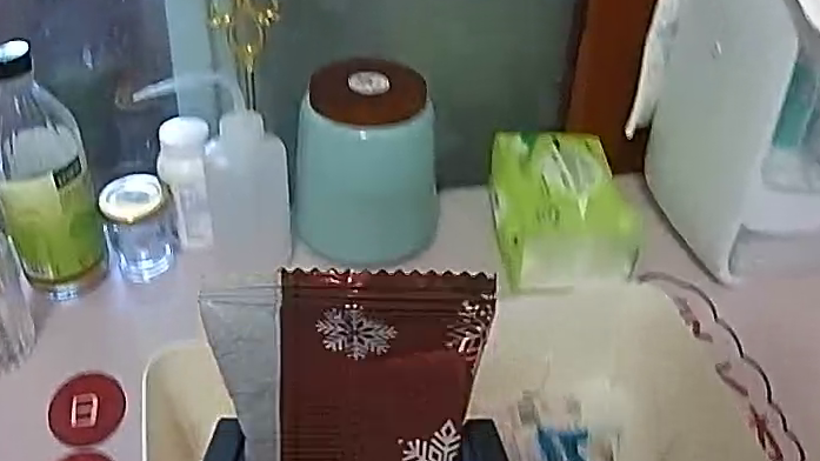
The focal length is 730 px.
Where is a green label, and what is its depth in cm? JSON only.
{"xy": [42, 191], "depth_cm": 47.2}
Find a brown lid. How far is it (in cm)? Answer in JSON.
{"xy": [368, 94], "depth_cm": 50.7}
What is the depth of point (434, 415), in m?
0.115
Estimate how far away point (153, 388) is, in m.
0.374
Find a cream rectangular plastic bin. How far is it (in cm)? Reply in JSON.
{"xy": [691, 393], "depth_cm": 38.8}
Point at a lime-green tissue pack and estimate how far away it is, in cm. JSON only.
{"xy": [561, 205], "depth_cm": 51.8}
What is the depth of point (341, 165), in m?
0.513
